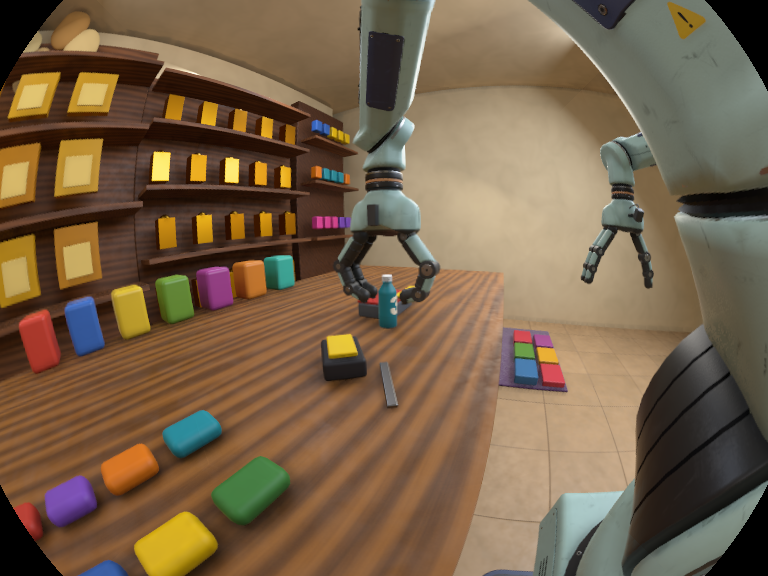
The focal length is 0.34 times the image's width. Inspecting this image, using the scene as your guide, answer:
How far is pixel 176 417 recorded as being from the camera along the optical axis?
32.7 cm

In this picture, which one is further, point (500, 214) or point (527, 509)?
point (500, 214)

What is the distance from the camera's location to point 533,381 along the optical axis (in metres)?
1.56

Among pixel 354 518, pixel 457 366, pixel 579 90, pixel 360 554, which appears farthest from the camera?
pixel 579 90

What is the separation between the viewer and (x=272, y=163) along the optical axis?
223.5cm

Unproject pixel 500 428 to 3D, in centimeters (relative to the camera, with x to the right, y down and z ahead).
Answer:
(66.8, 80.6, 123.9)

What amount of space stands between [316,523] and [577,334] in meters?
3.11

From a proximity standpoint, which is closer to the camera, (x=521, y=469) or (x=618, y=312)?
(x=521, y=469)

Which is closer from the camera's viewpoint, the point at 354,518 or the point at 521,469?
the point at 354,518

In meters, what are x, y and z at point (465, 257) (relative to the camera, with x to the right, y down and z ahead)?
(1.002, -0.375, 3.077)

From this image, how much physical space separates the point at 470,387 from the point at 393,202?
1.204 feet

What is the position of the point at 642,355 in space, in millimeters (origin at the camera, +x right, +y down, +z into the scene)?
(2584, 675, 1614)

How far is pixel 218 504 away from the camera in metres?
0.17

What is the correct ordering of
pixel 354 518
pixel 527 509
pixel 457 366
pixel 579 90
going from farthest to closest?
pixel 579 90 > pixel 527 509 > pixel 457 366 > pixel 354 518

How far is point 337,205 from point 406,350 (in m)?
2.92

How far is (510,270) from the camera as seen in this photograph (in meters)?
2.86

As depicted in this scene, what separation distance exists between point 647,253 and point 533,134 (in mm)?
2888

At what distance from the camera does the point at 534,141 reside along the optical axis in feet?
7.78

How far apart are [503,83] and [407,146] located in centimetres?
156.0

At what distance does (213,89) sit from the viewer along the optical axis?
1.26 m

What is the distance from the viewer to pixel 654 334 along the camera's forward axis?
6.376 ft

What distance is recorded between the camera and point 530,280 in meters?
2.77

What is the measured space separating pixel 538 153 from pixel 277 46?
9.951ft
